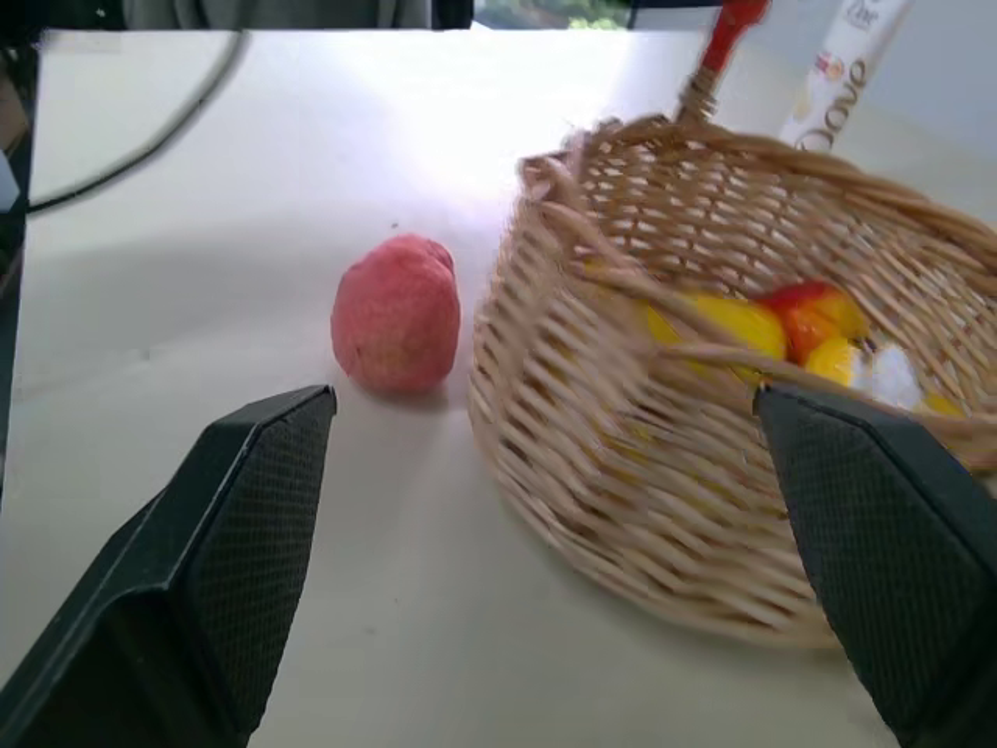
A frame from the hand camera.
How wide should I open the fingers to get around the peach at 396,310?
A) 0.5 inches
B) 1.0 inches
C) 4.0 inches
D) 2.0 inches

D

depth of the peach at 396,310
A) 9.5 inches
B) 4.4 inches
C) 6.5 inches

A

